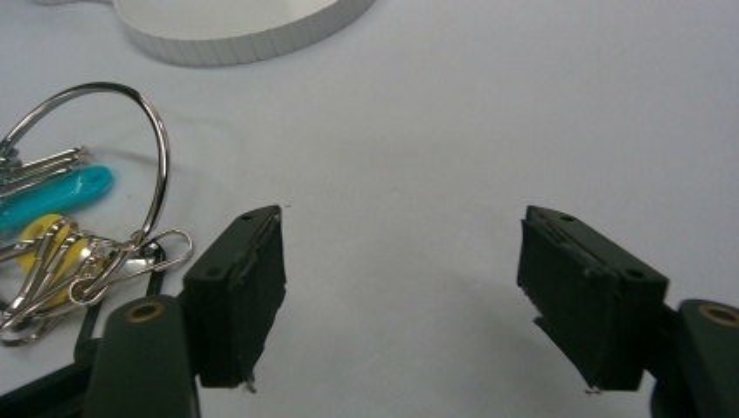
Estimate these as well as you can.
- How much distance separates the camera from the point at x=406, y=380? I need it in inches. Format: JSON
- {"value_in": 4.3}
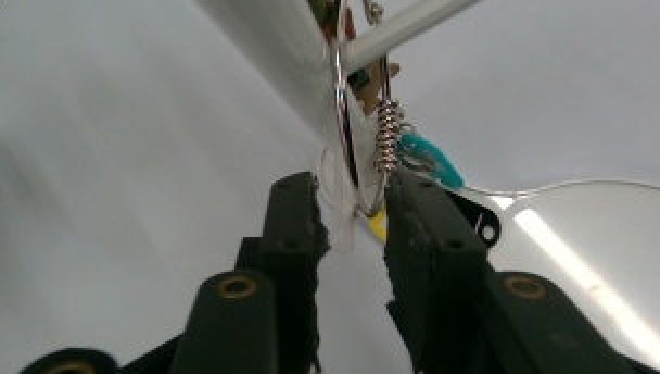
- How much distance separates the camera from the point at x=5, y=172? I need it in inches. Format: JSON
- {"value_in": 13.3}
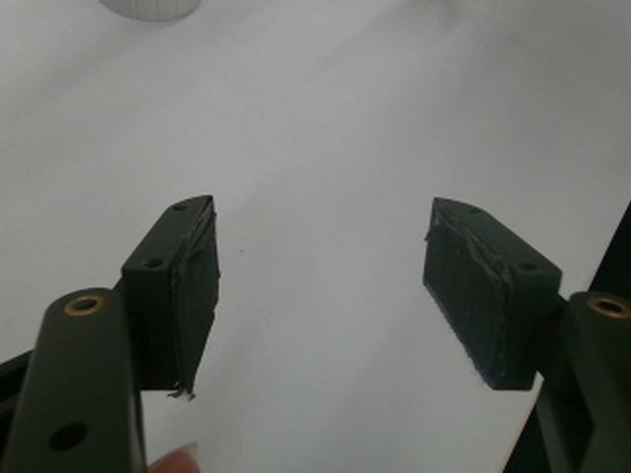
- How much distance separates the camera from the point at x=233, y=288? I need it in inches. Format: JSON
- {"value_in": 6.9}
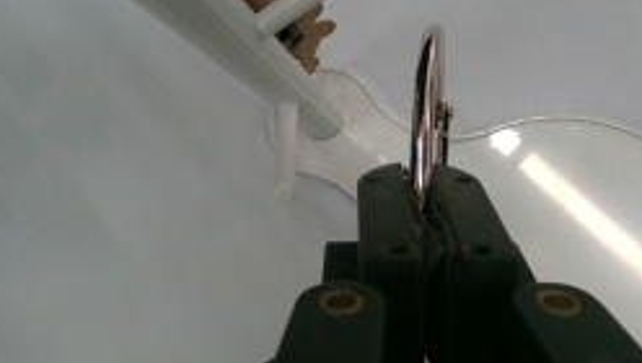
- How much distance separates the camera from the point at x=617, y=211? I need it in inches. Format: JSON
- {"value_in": 10.3}
